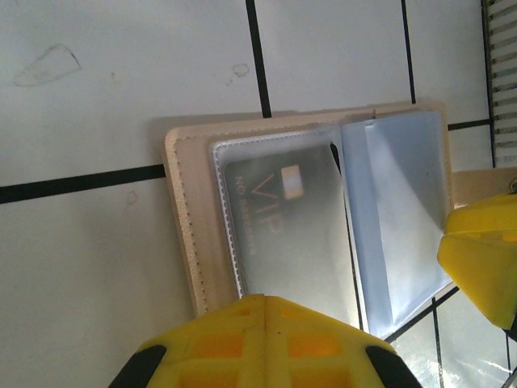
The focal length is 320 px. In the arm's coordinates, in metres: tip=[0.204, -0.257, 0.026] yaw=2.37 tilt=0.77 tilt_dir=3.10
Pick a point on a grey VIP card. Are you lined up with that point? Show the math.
Grey VIP card: pixel (286, 202)
Where the gripper would land, going straight down: (231, 298)
Offset right in the picture: about 0.018 m
Offset up in the picture: about 0.032 m
Picture right, in the arm's axes = (cos(yaw), sin(yaw)) = (cos(2.37), sin(2.37)) = (-0.717, 0.697)
Picture up, in the arm's axes = (-sin(yaw), cos(yaw)) = (-0.697, -0.717)
Move = offset right * picture right + offset up * picture up = 0.018 * (-0.717, 0.697) + 0.032 * (-0.697, -0.717) = (-0.035, -0.010) m
Target = tip + move = (0.204, -0.257) + (-0.035, -0.010) = (0.169, -0.267) m
Distance to move = sqrt((-0.035)^2 + (-0.010)^2) = 0.036 m
Lined up (within 0.02 m)? 0.036 >= 0.02, so no
